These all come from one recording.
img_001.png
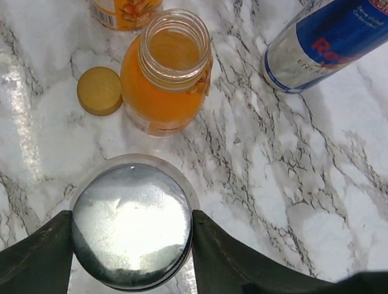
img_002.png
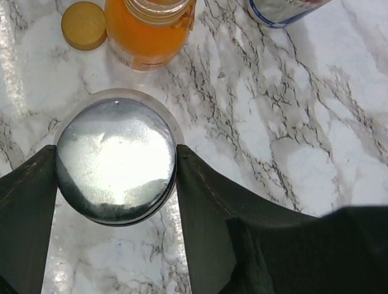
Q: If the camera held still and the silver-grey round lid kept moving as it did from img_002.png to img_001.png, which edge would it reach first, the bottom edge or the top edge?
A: The bottom edge
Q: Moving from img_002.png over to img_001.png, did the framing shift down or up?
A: Up
